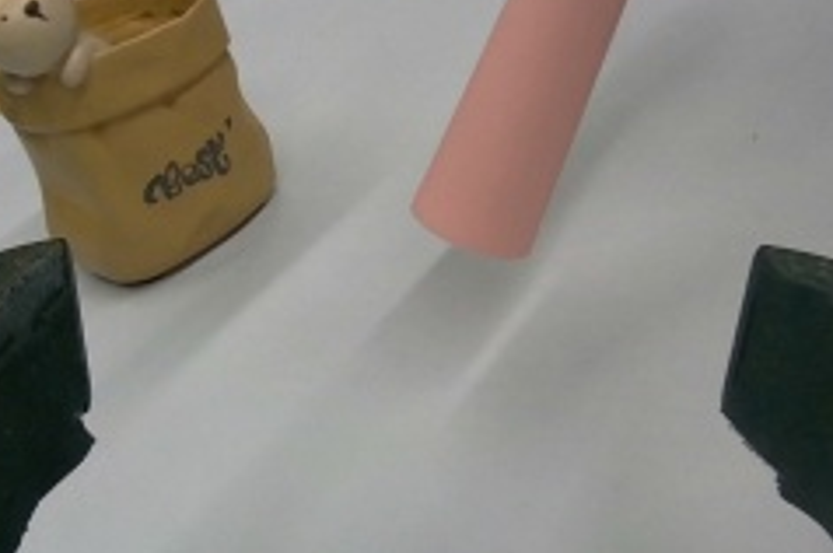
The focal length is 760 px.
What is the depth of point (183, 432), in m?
0.211
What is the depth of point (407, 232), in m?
0.254
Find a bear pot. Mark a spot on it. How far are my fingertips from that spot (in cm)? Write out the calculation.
Where the fingertips would meet: at (421, 325), depth ≈ 11.2 cm
Bear pot: at (155, 162), depth ≈ 23.8 cm
Ahead = object depth − fingertip depth = 23.8 − 11.2 = 12.6 cm
Right of the fingertips ≈ -7.2 cm
Down from the fingertips ≈ -4.9 cm
Distance = √(ahead² + right² + down²) = √(12.6² + (-7.2)² + (-4.9)²) = 15.3 cm
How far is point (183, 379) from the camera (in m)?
0.226
